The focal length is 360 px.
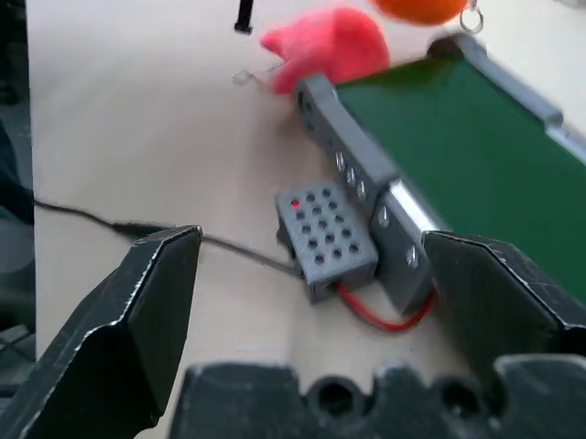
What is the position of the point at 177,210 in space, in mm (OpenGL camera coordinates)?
(-75, 5, -244)

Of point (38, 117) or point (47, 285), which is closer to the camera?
point (47, 285)

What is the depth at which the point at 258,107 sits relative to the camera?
304 millimetres

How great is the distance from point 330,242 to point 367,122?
0.224 feet

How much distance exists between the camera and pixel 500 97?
7.99 inches

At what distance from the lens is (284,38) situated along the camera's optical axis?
11.18 inches

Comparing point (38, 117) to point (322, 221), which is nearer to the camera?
point (322, 221)

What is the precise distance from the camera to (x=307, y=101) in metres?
0.215

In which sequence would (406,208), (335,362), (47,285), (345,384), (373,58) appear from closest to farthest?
(345,384), (406,208), (335,362), (47,285), (373,58)

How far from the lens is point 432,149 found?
0.181 metres

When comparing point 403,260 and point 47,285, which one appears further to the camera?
point 47,285

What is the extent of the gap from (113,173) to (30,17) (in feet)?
0.966

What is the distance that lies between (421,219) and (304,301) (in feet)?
0.274

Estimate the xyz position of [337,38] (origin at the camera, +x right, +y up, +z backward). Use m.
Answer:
(0.037, 0.134, -0.269)

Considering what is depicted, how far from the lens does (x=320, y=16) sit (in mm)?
283

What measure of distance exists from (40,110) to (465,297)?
36.2 centimetres

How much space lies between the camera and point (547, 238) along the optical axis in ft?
0.489

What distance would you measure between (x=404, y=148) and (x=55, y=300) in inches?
8.39

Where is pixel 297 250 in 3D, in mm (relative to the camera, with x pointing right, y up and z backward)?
(5, -16, -189)

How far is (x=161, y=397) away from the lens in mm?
68

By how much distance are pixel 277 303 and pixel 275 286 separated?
1.0 cm

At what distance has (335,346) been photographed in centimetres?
19.2

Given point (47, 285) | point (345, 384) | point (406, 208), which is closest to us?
point (345, 384)
